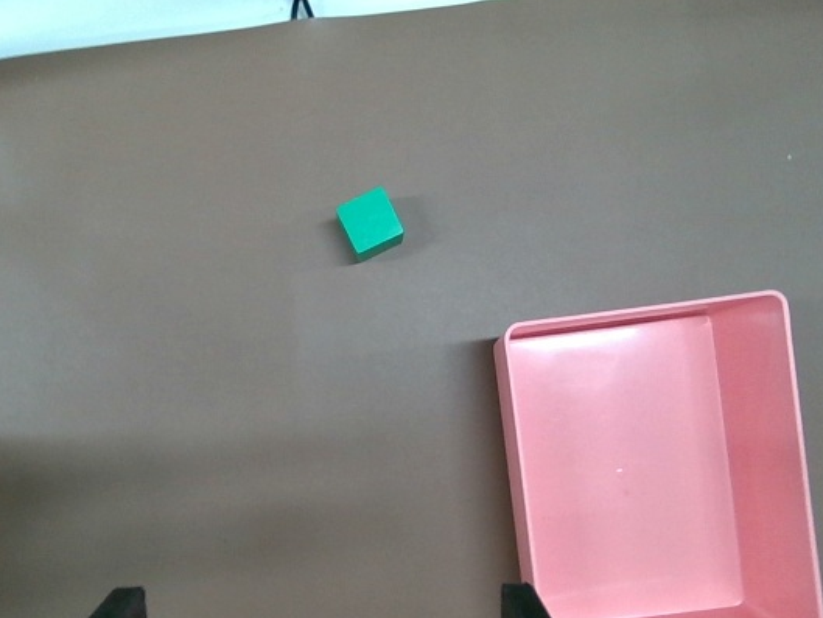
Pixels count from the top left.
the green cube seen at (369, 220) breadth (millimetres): 48
